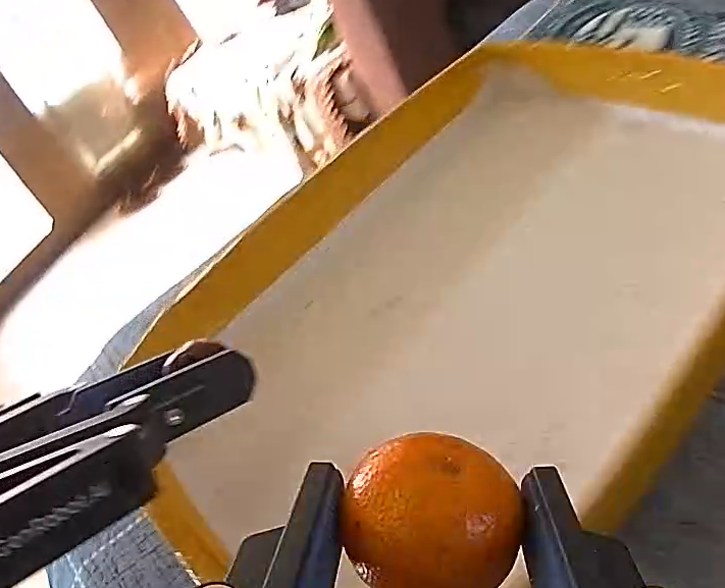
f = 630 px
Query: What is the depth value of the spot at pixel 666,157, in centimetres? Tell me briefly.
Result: The range from the camera to the spot at pixel 666,157 is 28.1 centimetres.
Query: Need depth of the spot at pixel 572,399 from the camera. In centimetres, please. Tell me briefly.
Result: The z-distance from the camera to the spot at pixel 572,399 is 21.5 centimetres.
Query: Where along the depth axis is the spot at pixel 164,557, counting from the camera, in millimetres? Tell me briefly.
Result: The spot at pixel 164,557 sits 240 millimetres from the camera.
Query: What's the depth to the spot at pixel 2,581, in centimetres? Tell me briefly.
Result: The camera is separated from the spot at pixel 2,581 by 10.6 centimetres.
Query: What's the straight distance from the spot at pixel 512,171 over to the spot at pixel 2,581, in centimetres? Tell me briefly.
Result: Between the spot at pixel 512,171 and the spot at pixel 2,581, the distance is 29.6 centimetres.
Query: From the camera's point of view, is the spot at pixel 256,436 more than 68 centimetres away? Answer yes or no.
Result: No
